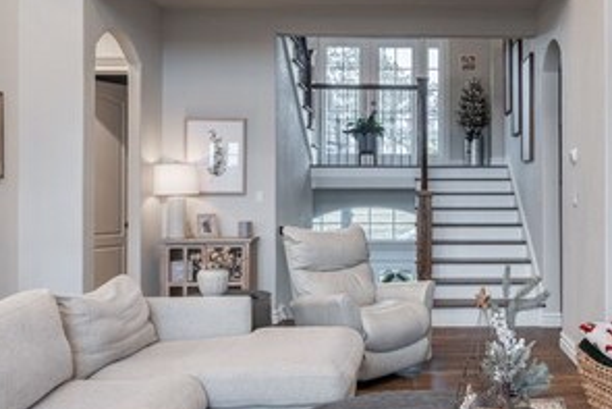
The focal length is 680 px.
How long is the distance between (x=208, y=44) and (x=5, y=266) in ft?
9.18

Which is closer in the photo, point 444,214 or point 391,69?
point 444,214

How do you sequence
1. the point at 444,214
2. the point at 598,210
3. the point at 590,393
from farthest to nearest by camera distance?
the point at 444,214 > the point at 598,210 > the point at 590,393

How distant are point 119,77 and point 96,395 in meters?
5.51

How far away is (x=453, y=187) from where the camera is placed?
8587 millimetres

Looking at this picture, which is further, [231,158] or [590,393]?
[231,158]

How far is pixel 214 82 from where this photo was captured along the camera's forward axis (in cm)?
690

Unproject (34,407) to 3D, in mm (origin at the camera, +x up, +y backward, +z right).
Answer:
(-750, -2697, -963)

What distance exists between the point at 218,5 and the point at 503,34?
2682mm

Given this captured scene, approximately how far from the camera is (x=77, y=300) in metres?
3.28

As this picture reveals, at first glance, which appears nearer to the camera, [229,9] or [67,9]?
[67,9]

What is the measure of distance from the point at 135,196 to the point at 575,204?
3775mm

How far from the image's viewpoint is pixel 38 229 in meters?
5.48

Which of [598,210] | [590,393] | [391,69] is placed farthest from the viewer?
[391,69]

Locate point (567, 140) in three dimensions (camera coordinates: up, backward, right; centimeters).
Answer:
(52, -514, 206)

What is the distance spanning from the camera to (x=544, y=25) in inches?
237

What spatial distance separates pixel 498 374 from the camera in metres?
2.10

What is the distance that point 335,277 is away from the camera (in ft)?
16.4

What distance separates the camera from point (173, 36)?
6.99m

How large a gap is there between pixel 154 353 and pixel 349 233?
86.6 inches

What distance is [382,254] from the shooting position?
10.6 metres

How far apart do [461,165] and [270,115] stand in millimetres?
4044

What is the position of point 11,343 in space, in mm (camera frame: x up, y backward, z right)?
(-501, -2645, -1010)
